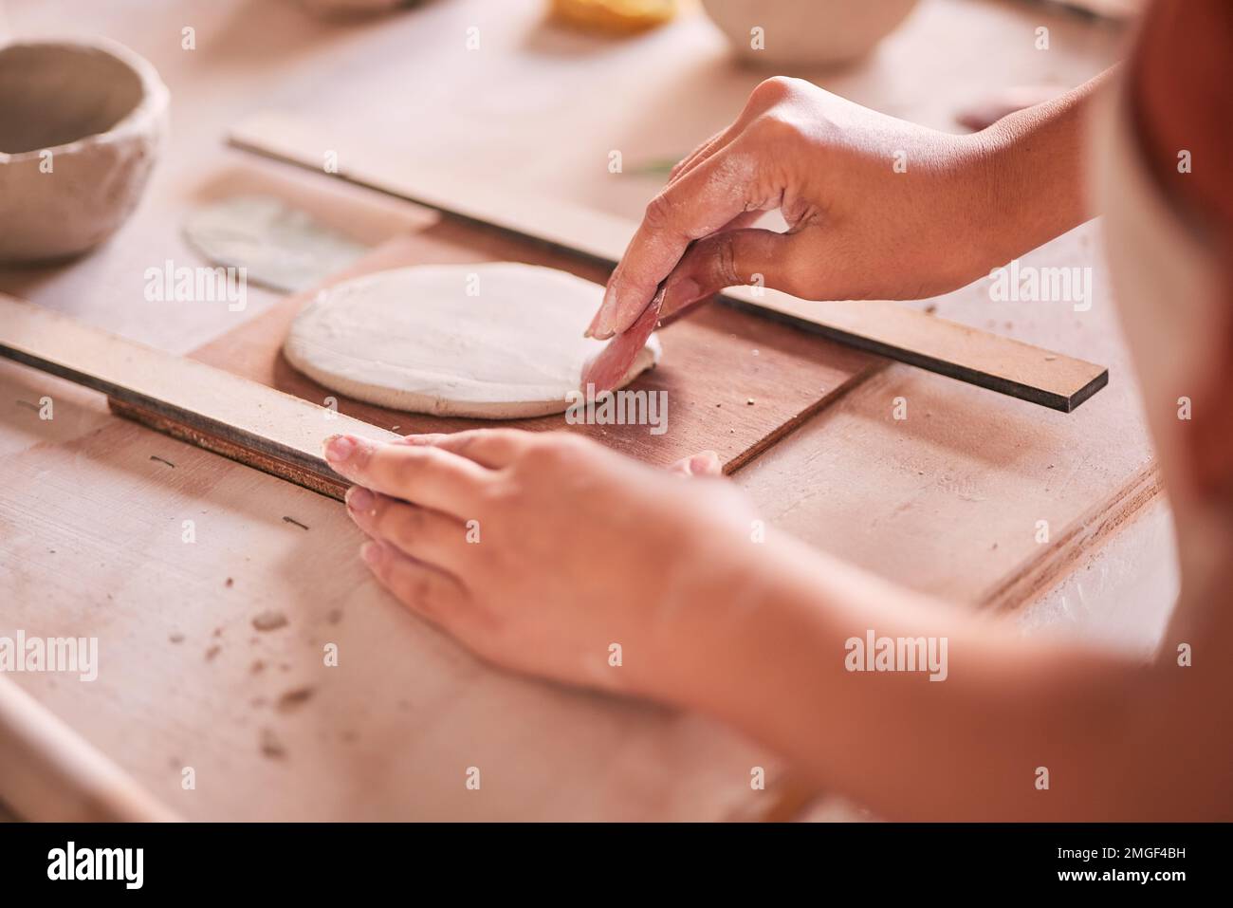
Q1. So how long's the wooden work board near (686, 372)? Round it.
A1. 0.28 meters

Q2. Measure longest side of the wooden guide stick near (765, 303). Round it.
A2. 0.39 meters

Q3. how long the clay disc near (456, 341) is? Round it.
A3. 0.15 meters

